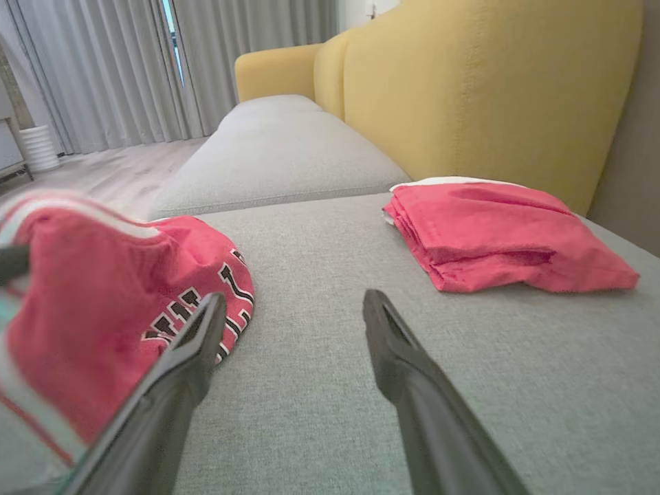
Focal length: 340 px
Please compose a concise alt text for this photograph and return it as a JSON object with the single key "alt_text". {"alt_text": "A gripper above a grey sofa seat with a yellow backrest, with red garments lying to the left and right."}
Find the distance between pixel <205, 129> and the camera. Use mm. No need to be exact. Don't use digits. Three thousand five hundred twenty-three millimetres
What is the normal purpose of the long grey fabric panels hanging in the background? Curtains are normally used to cover windows in order to block light and provide privacy.
Can you measure pixel <282, 60> to the yellow backrest at <467, 83> in mm? No need to be exact. Don't use digits. Two thousand three hundred fifty-four millimetres
between the yellow backrest at <467, 83> and pixel <282, 60> which is further from camera Pixel <282, 60>
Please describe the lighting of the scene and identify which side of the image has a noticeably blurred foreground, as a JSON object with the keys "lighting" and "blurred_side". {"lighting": "soft and even", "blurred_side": "left"}
What is the depth value of pixel <592, 449> in mm? No need to be exact. Don't use digits. One hundred seventy-two millimetres
